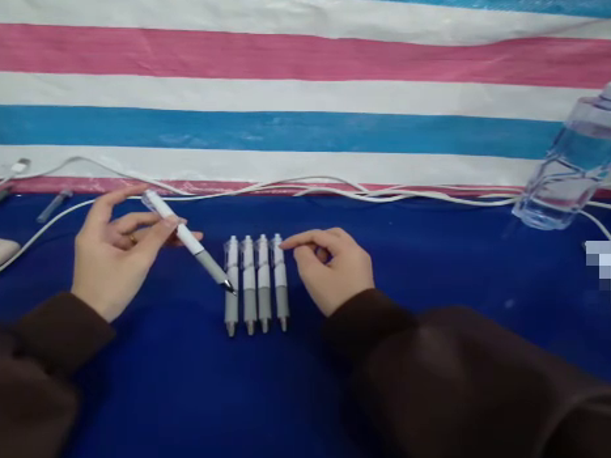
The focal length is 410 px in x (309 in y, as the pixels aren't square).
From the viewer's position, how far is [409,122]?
1.790ft

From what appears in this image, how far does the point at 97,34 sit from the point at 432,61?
1.315 ft

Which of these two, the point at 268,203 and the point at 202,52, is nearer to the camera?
the point at 202,52

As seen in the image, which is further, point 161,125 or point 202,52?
point 161,125

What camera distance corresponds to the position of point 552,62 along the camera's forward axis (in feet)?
1.56

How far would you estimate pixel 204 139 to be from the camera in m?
0.54

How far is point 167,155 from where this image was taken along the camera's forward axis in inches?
21.32

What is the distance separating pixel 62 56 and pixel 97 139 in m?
0.15

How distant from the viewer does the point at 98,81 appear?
0.45 meters

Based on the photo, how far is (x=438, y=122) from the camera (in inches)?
21.54

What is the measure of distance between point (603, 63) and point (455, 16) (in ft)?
0.70

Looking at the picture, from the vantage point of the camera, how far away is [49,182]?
1.734 feet

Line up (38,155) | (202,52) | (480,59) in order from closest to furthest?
1. (202,52)
2. (480,59)
3. (38,155)

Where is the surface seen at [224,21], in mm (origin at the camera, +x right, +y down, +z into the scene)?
(-89, -301, 400)

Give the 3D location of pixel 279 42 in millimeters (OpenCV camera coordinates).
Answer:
(-28, -283, 430)

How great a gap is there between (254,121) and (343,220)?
212 mm

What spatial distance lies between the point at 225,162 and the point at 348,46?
256mm

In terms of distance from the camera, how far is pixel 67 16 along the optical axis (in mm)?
379

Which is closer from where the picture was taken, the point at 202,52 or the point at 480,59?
the point at 202,52

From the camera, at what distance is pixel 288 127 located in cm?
53.5

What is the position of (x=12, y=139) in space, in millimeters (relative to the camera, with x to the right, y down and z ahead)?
(-399, -156, 509)

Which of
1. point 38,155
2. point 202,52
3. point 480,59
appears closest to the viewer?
point 202,52

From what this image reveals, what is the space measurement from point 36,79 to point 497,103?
58.1cm
